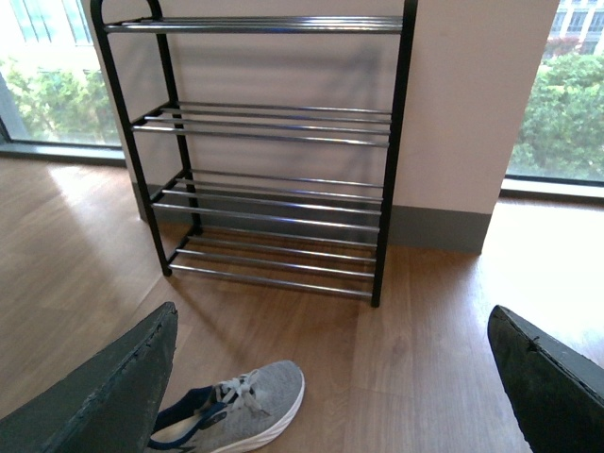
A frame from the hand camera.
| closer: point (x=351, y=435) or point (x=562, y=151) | point (x=351, y=435) |
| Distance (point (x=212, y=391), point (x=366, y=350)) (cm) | 29.3 |
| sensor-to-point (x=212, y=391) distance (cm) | 54.8 |
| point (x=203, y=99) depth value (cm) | 84.3 |
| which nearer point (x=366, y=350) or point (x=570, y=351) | point (x=570, y=351) |
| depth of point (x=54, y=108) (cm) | 146.4 |
